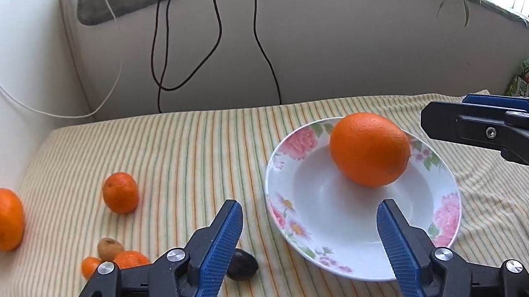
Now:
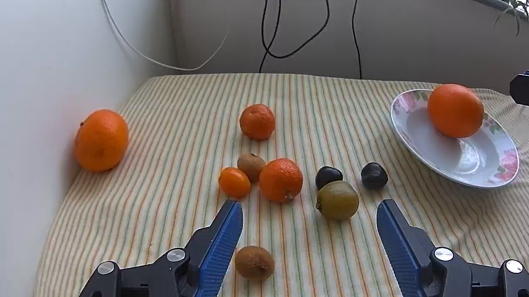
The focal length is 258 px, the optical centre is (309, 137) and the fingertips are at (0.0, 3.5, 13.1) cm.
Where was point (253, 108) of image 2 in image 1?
[110, 181]
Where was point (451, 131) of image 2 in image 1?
[364, 179]
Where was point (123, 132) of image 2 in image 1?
[18, 212]
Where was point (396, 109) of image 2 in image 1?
[278, 161]
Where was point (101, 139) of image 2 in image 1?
out of view
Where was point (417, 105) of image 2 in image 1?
[318, 144]
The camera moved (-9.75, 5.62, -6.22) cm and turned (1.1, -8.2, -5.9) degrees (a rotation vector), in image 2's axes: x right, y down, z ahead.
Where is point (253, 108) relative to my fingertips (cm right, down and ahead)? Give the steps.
In image 1: (110, 181)
Lens distortion: too large to triangulate
Depth: about 26.6 cm
Right of the camera = (x - centre x) * depth / focal length = (253 - 309) * 26.6 / 258 = -5.8 cm
Down from the camera = (y - centre y) * depth / focal length = (108 - 137) * 26.6 / 258 = -3.0 cm
From the fingertips = (right, down, depth) - fingertips = (-5.8, -3.0, 26.6) - (0.0, 3.5, 13.1) = (-5.8, -6.5, 13.5) cm
Between the fingers? no
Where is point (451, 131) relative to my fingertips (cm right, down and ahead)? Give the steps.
In image 1: (364, 179)
Lens distortion: significant, but it mostly cancels in the depth
With the camera's turn undone = (364, 179) rotated by (-1.1, 8.2, 5.9) degrees = (399, 194)
Shift in y = 194 - 131 = 63 px
Pixels from centre = 194 - 137 = 57 px
Depth = (focal length * move down - pixels from centre * move ahead) / shift = (258 * 5.62 - 57 * (-6.22)) / 63 = (1449.96 - (-354.54)) / 63 = 1804.5 / 63 = 28.6 cm
Right of the camera: about 17.6 cm
Down from the camera: about -0.7 cm
From the fingertips = (right, down, depth) - fingertips = (17.6, -0.7, 28.6) - (0.0, 3.5, 13.1) = (17.6, -4.2, 15.5) cm
Between the fingers? no
